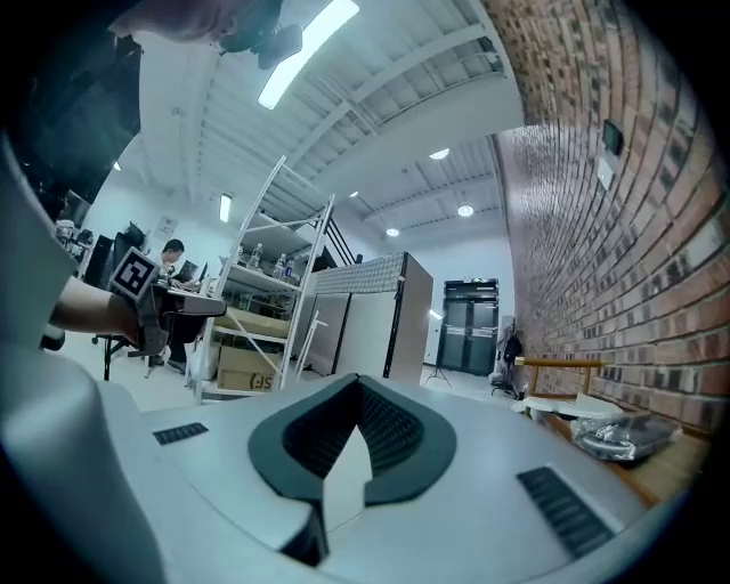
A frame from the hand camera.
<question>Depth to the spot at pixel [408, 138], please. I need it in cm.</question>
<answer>128.3 cm.</answer>
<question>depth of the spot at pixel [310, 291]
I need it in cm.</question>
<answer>344.1 cm.</answer>
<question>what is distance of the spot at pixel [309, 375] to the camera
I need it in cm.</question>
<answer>228.1 cm.</answer>
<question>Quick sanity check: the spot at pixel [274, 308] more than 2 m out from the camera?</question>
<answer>Yes.</answer>
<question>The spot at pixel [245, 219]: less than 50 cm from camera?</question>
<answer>No.</answer>
